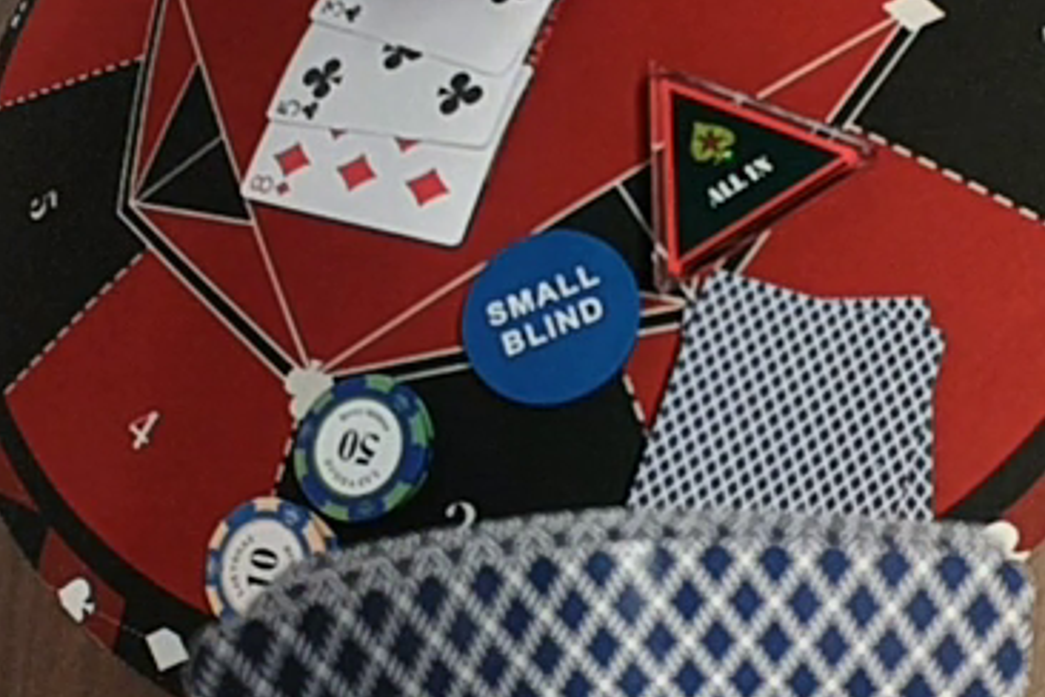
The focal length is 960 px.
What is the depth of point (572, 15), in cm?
28.6
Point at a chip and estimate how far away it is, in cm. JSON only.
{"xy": [366, 438], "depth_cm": 24.6}
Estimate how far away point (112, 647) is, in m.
0.250
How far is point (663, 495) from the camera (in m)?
0.229
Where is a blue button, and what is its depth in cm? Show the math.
Pixel: (555, 304)
Opposite edges: (463, 318), (638, 318)
Size in pixels = 638 − 463 = 175 px
Real size ≈ 4.8 cm
Distance from the camera = focal length × real size / size in pixels = 960 × 4.8 / 175 = 26.3 cm
